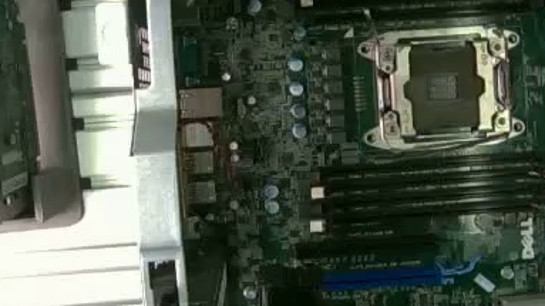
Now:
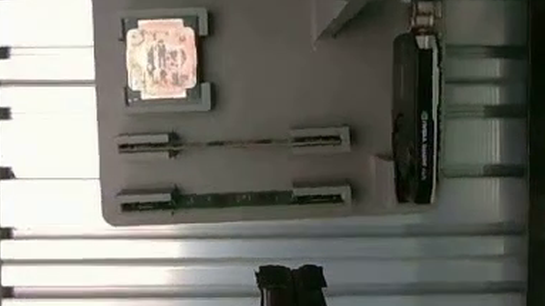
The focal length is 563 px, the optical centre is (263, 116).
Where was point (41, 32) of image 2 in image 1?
out of view
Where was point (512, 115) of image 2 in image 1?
hidden
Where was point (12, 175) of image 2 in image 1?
out of view
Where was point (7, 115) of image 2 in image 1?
out of view
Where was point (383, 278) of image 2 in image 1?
[41, 294]
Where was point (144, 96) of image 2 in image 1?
out of view
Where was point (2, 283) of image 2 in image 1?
out of view
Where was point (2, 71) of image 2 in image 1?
out of view
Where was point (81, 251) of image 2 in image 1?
out of view
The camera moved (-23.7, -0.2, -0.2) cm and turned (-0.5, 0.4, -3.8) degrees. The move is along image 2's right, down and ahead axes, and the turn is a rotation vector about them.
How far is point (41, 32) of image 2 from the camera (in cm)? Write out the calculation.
Same point in image 1: out of view, so can't triangulate
Estimated depth ≈ 36.6 cm
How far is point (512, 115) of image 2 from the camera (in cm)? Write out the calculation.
Same point in image 1: hidden, so can't triangulate
Estimated depth ≈ 37.3 cm
